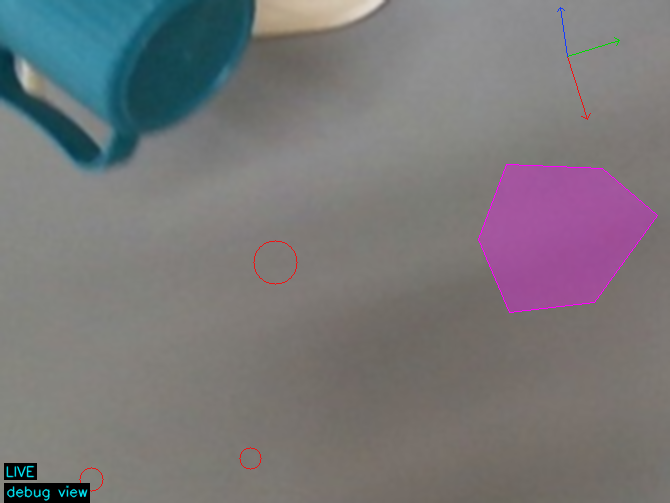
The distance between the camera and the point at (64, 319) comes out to 667 mm.
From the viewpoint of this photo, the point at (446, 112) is 603 mm away.
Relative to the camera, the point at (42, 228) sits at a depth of 651 mm.
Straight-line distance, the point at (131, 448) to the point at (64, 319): 102 mm.
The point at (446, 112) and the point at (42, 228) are 278 mm apart.
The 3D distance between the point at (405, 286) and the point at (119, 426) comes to 223 mm.
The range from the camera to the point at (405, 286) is 638 mm.
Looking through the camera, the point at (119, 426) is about 685 mm away.
